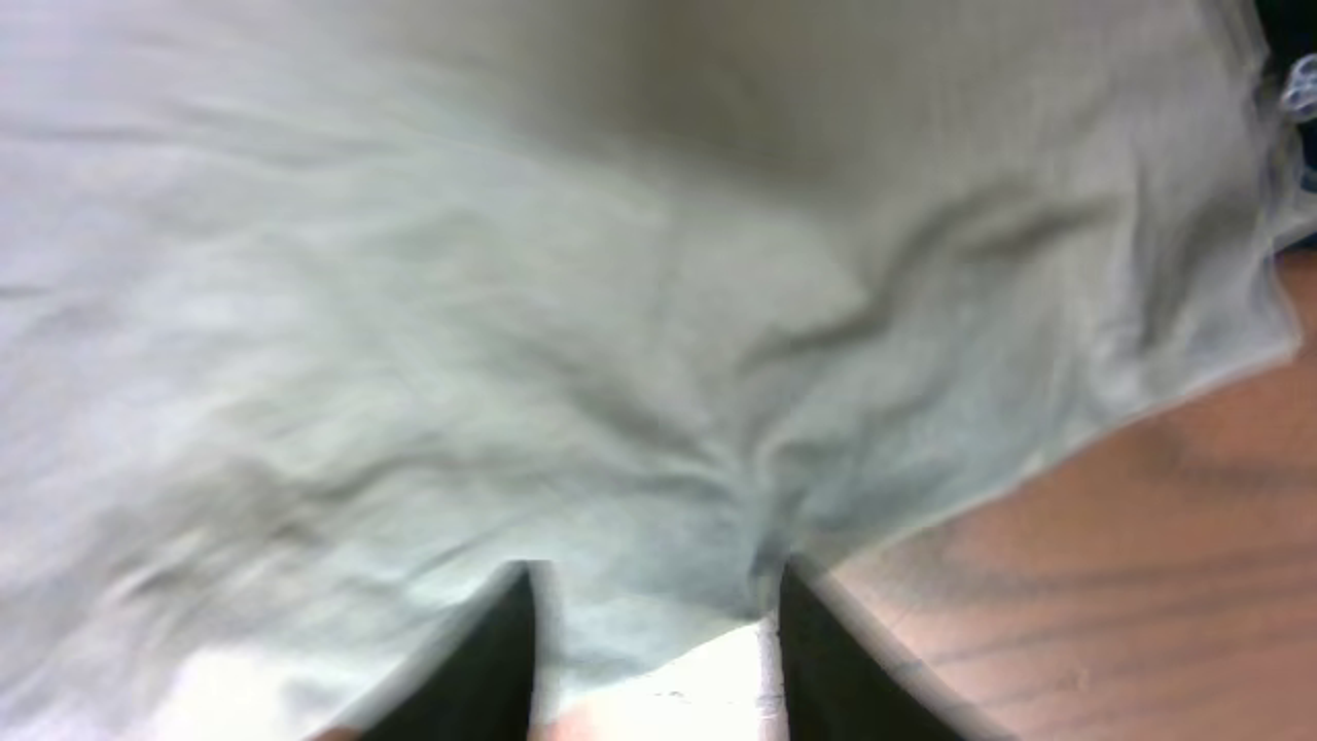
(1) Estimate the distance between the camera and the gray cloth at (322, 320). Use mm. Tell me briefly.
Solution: Close to 204 mm.
